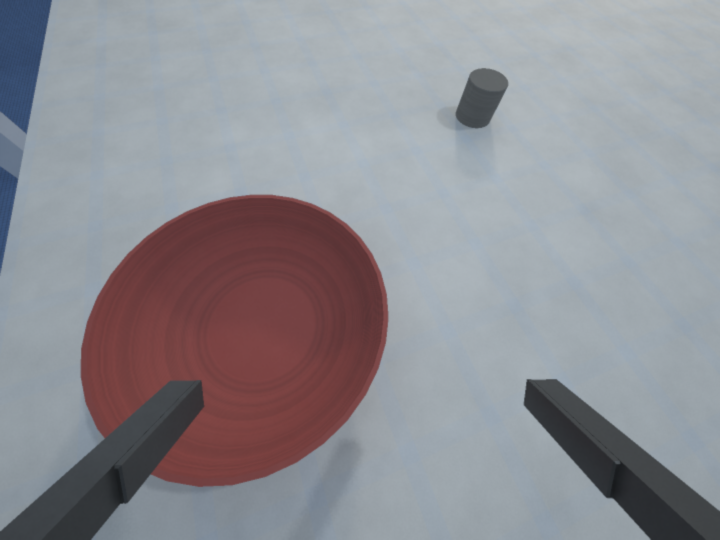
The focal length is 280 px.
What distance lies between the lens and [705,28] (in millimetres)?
447

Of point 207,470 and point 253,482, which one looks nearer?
point 207,470

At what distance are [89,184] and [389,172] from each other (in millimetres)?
275

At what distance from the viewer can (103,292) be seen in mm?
164

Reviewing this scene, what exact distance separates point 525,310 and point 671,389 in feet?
0.351

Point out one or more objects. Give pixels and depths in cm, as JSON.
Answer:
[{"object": "bowl", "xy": [241, 331], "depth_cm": 19.9}, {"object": "cylinder", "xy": [481, 97], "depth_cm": 28.3}]

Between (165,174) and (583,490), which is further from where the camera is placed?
(165,174)

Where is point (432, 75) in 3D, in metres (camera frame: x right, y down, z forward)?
(0.091, -0.245, 0.354)

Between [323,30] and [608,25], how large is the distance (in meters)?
0.440

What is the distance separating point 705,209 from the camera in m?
0.276

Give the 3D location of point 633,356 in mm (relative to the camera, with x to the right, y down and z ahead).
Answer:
(202, 64, 208)

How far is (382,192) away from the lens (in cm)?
26.6

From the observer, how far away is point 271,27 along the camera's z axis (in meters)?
0.386

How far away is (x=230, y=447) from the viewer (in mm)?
148

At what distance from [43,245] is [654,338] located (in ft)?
1.585

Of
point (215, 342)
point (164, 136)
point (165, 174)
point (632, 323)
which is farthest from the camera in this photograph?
point (164, 136)

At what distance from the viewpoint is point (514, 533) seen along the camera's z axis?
6.29 inches

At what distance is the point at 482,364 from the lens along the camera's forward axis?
20.0cm
